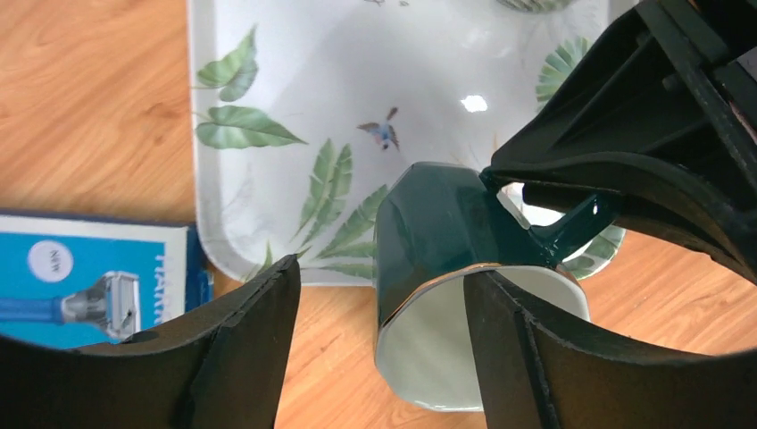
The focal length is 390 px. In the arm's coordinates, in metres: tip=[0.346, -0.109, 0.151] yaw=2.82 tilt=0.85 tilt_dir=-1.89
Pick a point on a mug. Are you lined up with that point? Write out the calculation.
Mug: pixel (453, 231)
Where the gripper would land if lowered vertically: (381, 260)
Error right in the picture ≈ 0.028 m
Error up in the picture ≈ 0.012 m
Picture right, in the arm's axes = (cos(yaw), sin(yaw)) = (cos(2.82), sin(2.82)) = (-0.949, 0.316)
Picture up, in the arm's axes = (-sin(yaw), cos(yaw)) = (-0.316, -0.949)
Move = error right × picture right + error up × picture up = 0.028 × (-0.949, 0.316) + 0.012 × (-0.316, -0.949) = (-0.030, -0.003) m
Target = tip + move = (0.346, -0.109) + (-0.030, -0.003) = (0.316, -0.112) m
Distance to move = √((-0.030)² + (-0.003)²) = 0.030 m
Lined up (within 0.02 m)? 0.030 ≥ 0.02, so no
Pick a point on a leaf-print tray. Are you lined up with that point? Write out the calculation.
Leaf-print tray: pixel (351, 88)
Where the gripper would land if lowered vertically: (381, 260)
Error right in the picture ≈ -0.024 m
Error up in the picture ≈ 0.105 m
Picture right, in the arm's axes = (cos(yaw), sin(yaw)) = (cos(2.82), sin(2.82)) = (-0.949, 0.316)
Picture up, in the arm's axes = (-sin(yaw), cos(yaw)) = (-0.316, -0.949)
Move = error right × picture right + error up × picture up = -0.024 × (-0.949, 0.316) + 0.105 × (-0.316, -0.949) = (-0.010, -0.107) m
Target = tip + move = (0.346, -0.109) + (-0.010, -0.107) = (0.336, -0.216) m
Distance to move = √((-0.010)² + (-0.107)²) = 0.107 m
Lined up (within 0.02 m)? 0.107 ≥ 0.02, so no
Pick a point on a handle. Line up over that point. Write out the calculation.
Handle: pixel (20, 310)
Where the gripper would land if lowered vertically: (381, 260)
Error right in the picture ≈ -0.246 m
Error up in the picture ≈ -0.052 m
Picture right, in the arm's axes = (cos(yaw), sin(yaw)) = (cos(2.82), sin(2.82)) = (-0.949, 0.316)
Picture up, in the arm's axes = (-sin(yaw), cos(yaw)) = (-0.316, -0.949)
Move = error right × picture right + error up × picture up = -0.246 × (-0.949, 0.316) + (-0.052) × (-0.316, -0.949) = (0.250, -0.028) m
Target = tip + move = (0.346, -0.109) + (0.250, -0.028) = (0.596, -0.137) m
Distance to move = √(0.250² + (-0.028)²) = 0.252 m
Already lined up (within 0.02 m)? 0.252 ≥ 0.02, so no
